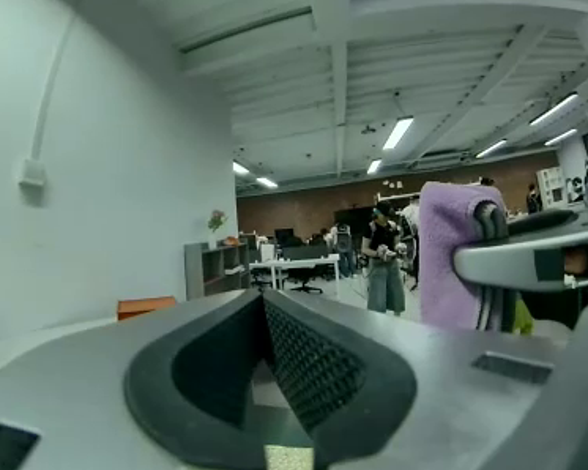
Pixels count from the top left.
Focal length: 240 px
**Estimate the depth separation of pixel (421, 3) relative to pixel (473, 243). (in metres)**
0.8 m

**Distance, pixel (390, 295) to the cloth at (446, 249) in metres?**
2.9 m

**Less than 0.09 m from the camera: is that where the cloth at (446, 249) is? (yes/no)**
no

**I'd like to know the distance between pixel (189, 262) and pixel (421, 3). (in metres)**
2.3 m

**Based on this photo, what's the distance between pixel (473, 243) and pixel (289, 268) in metres?**
4.5 m

**Depth of pixel (336, 85) from the viewer in metres?**
2.0 m

